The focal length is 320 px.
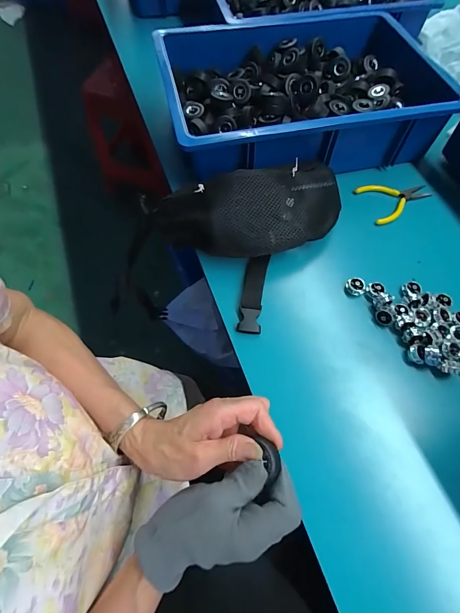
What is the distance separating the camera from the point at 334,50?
0.557 meters

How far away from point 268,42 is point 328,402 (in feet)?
2.102

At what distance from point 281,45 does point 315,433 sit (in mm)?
650

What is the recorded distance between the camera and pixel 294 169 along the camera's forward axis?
1.430 feet

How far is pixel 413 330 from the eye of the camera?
39.2 centimetres

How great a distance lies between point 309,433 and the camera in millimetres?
362

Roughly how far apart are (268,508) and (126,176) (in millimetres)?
1450

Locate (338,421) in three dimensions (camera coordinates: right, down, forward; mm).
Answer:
(125, 130, 367)

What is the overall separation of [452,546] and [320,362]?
0.697ft

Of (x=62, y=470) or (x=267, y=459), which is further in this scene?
(x=267, y=459)

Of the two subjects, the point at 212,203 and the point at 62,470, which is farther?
the point at 212,203

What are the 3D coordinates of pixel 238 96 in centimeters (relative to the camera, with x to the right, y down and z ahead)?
(1.6, -35.6, 52.8)

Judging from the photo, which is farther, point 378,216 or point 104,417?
point 378,216

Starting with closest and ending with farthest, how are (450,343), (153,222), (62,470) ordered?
1. (62,470)
2. (450,343)
3. (153,222)

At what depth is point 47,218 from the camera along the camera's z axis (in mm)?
1417

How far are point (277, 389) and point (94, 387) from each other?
0.202 metres

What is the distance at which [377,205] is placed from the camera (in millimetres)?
495

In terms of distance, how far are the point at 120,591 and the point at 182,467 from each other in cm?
9.6

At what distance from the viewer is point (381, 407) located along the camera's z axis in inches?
14.61

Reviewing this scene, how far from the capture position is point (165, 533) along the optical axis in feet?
0.858

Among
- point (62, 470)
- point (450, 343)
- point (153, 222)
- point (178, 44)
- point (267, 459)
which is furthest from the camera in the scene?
point (178, 44)

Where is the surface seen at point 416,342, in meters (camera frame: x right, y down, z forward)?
(0.233, 0.044, 0.391)

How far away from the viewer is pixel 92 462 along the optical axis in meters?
0.272
